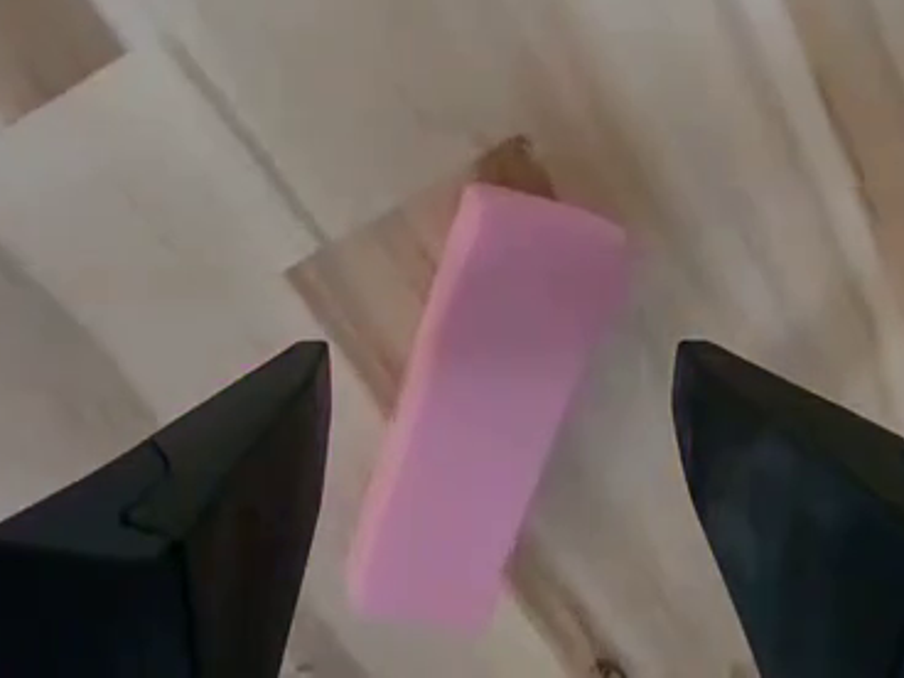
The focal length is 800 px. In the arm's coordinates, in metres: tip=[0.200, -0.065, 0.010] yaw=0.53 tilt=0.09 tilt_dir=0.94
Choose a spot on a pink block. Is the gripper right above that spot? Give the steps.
Pink block: pixel (534, 271)
Where the gripper would land: (496, 341)
Error right in the picture ≈ 0.006 m
Error up in the picture ≈ 0.012 m
Picture right, in the arm's axes = (cos(yaw), sin(yaw)) = (cos(0.53), sin(0.53)) = (0.863, 0.506)
Picture up, in the arm's axes = (-sin(yaw), cos(yaw)) = (-0.506, 0.863)
Move = error right × picture right + error up × picture up = 0.006 × (0.863, 0.506) + 0.012 × (-0.506, 0.863) = (-0.001, 0.013) m
New position = tip + move = (0.200, -0.065) + (-0.001, 0.013) = (0.199, -0.052) m
Length of the move = √((-0.001)² + 0.013²) = 0.013 m
Lined up (within 0.02 m)? 0.013 < 0.02, so yes
